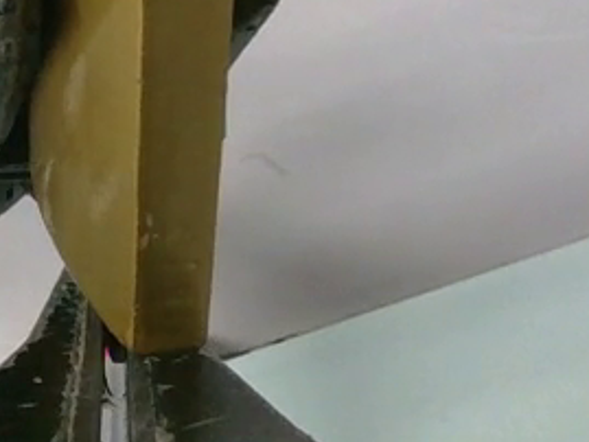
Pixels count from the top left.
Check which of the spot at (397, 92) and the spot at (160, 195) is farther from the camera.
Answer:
spot at (397, 92)
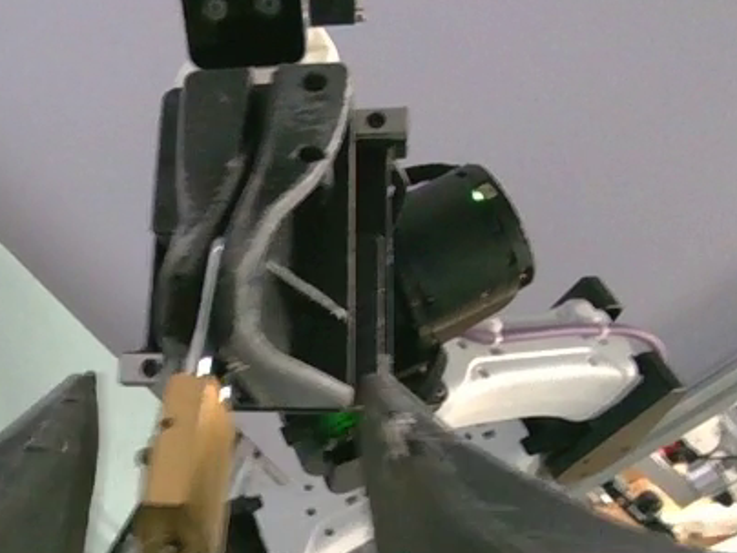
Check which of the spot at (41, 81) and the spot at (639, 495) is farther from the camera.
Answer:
spot at (639, 495)
